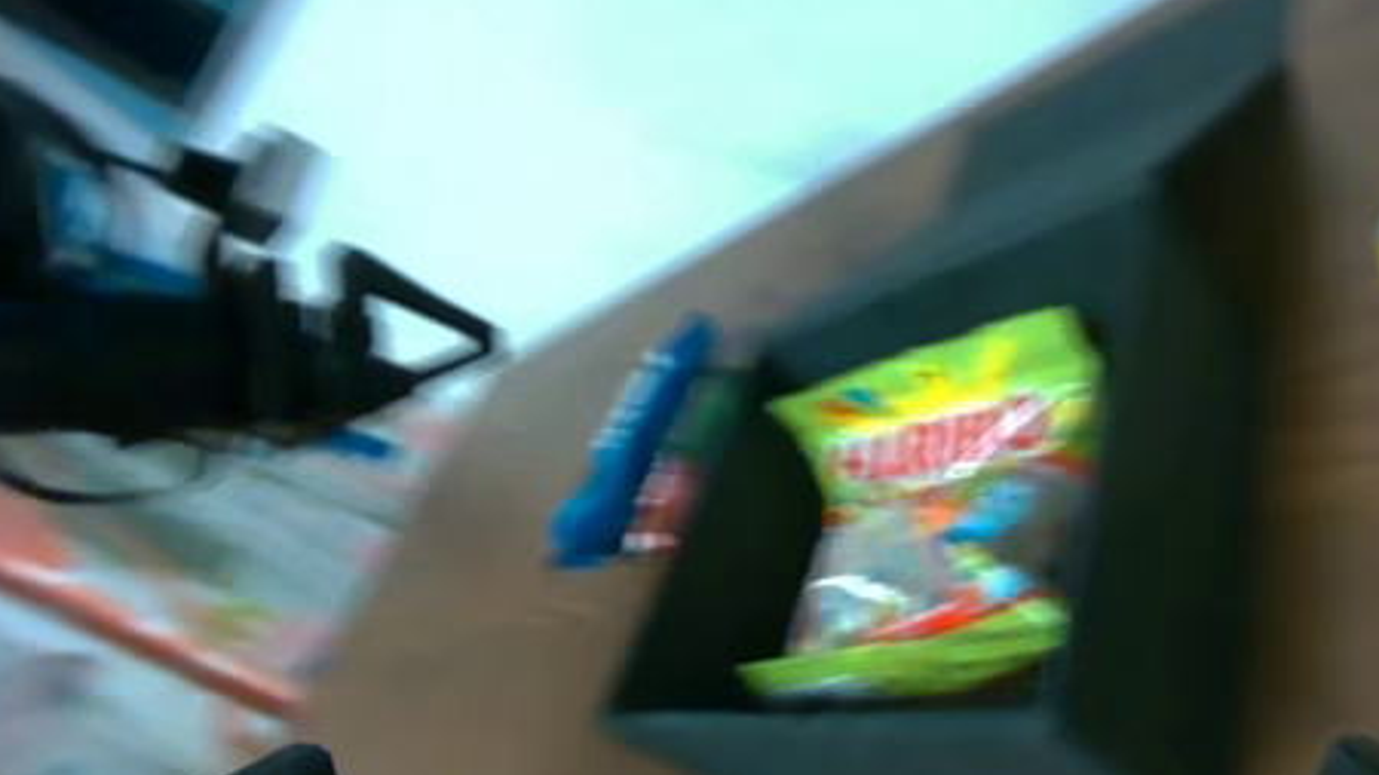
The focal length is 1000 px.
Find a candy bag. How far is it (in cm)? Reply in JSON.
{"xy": [948, 433], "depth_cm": 38.9}
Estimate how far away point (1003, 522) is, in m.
0.334
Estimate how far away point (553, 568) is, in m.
0.663
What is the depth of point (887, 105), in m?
0.689
